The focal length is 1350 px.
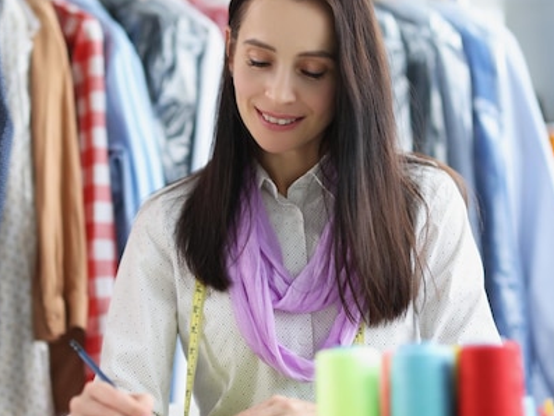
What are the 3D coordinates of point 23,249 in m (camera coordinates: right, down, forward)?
(-0.51, 0.08, 2.72)

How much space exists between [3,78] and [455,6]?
3.76 feet

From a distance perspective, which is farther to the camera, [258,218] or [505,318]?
[505,318]

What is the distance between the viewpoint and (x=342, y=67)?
6.13ft

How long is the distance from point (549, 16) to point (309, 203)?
6.07 feet

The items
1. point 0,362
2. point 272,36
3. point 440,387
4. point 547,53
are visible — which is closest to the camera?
point 440,387

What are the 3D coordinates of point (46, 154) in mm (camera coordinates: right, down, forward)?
(-464, -108, 2719)

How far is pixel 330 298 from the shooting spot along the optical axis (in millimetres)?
1900

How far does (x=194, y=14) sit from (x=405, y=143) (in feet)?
1.79

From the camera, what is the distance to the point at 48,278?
2.68 meters

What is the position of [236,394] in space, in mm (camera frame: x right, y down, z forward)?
(-57, 262, 1902)

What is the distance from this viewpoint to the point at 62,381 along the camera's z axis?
2.78 metres

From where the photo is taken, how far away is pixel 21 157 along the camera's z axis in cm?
273

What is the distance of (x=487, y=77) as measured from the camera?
312 cm

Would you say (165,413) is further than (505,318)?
No

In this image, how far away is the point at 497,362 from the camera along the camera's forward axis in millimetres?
1251

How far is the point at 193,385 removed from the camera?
1949mm

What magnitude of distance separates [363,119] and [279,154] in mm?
155

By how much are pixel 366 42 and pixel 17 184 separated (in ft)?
3.43

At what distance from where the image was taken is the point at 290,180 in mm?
2015

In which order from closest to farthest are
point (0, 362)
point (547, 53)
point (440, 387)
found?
point (440, 387) → point (0, 362) → point (547, 53)

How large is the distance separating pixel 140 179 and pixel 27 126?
0.26 metres

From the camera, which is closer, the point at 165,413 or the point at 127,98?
the point at 165,413
